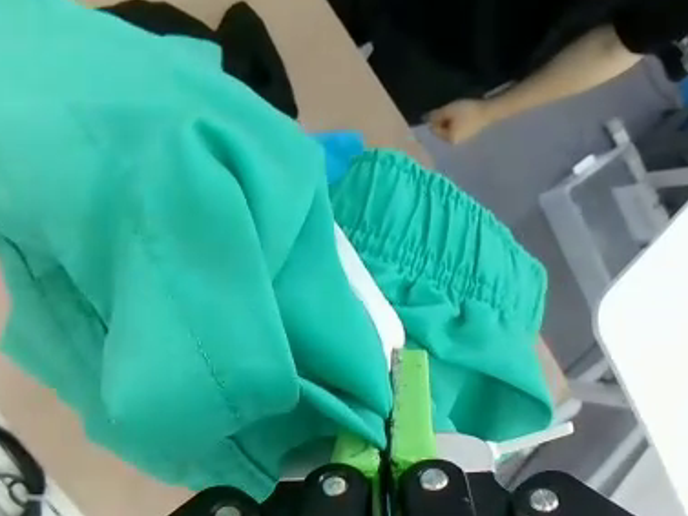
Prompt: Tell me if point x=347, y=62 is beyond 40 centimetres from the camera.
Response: Yes

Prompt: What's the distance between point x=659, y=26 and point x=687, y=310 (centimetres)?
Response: About 51.4 centimetres, straight-line.

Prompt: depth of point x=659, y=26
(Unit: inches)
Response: Somewhere near 26.1 inches.

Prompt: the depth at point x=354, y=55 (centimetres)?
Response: Approximately 81.5 centimetres.

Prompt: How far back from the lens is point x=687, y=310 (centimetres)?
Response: It's about 97.7 centimetres away.

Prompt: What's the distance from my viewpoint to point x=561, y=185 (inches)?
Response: I'd say 79.3 inches.

